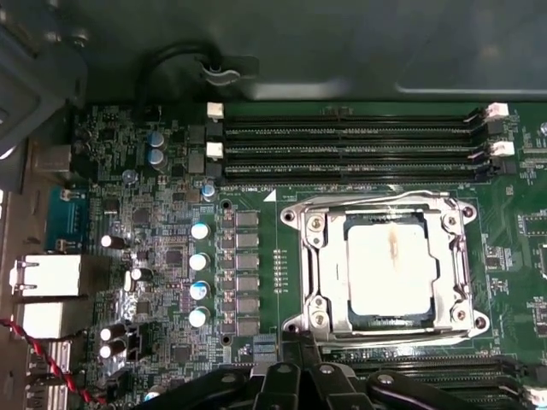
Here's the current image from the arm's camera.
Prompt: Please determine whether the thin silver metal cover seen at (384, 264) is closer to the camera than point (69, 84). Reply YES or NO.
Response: NO

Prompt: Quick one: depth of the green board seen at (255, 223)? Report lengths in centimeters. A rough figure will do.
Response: approx. 17 cm

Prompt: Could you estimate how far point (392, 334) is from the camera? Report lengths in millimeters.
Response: approx. 165 mm

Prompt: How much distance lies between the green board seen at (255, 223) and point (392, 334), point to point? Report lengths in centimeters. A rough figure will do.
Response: approx. 9 cm

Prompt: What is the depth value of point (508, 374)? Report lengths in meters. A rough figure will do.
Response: approx. 0.16 m

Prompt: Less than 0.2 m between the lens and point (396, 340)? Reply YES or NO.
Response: YES

